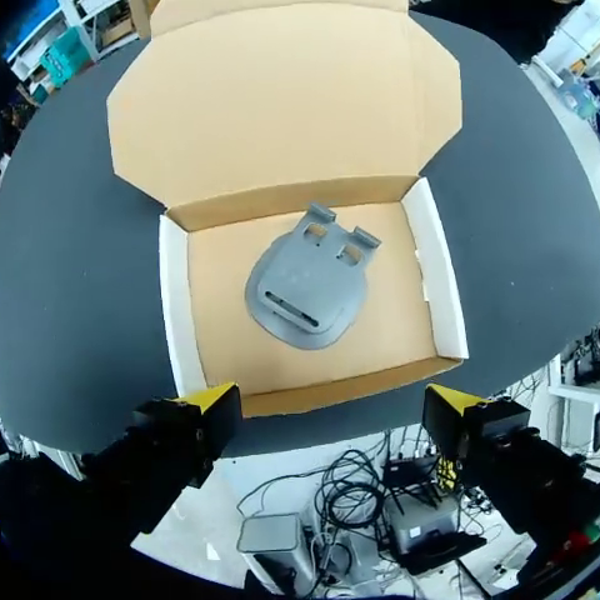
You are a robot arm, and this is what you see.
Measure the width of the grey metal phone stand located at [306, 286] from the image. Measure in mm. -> 83
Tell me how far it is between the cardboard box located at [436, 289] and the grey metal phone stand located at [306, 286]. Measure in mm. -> 95
